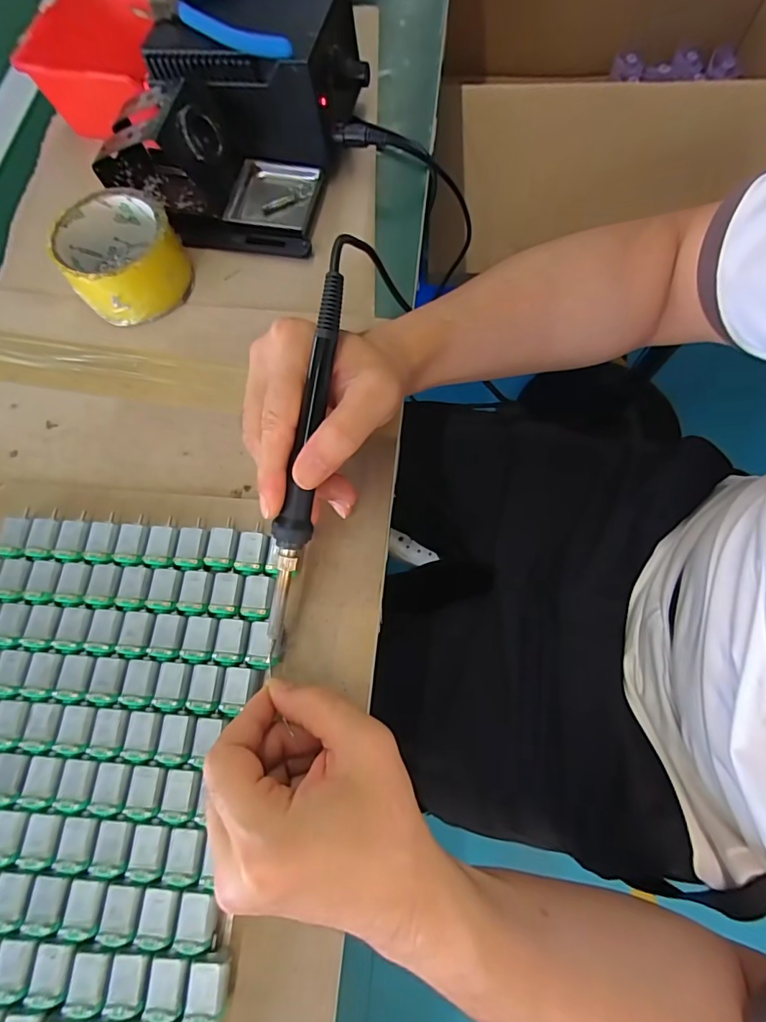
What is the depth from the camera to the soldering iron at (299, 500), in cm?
24.9
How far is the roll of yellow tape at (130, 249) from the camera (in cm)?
35.1
